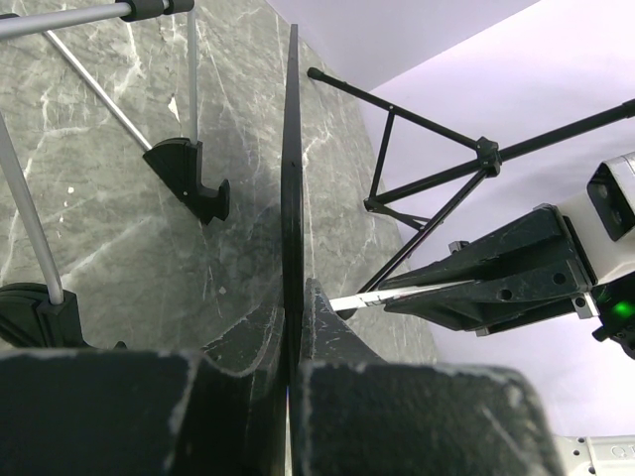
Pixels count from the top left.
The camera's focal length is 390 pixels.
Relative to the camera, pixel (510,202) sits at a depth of 784 millimetres.
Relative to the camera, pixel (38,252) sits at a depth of 143 millimetres.
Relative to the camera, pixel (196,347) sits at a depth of 267 millimetres.
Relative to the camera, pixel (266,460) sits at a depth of 74 millimetres.
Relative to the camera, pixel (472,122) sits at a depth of 825 millimetres.
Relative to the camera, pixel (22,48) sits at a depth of 229 millimetres.
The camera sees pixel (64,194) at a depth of 221 millimetres.
